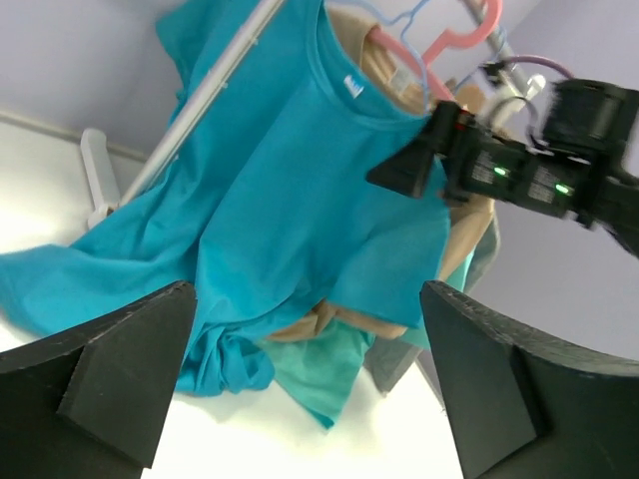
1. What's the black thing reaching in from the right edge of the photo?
A robot arm with a gripper
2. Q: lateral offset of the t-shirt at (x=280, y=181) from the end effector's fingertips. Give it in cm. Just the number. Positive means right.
-4.7
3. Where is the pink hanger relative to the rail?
The pink hanger is next to the metal rail at the top right.
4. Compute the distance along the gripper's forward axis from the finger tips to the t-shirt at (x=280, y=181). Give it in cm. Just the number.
29.7
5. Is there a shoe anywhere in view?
No, no shoes in view
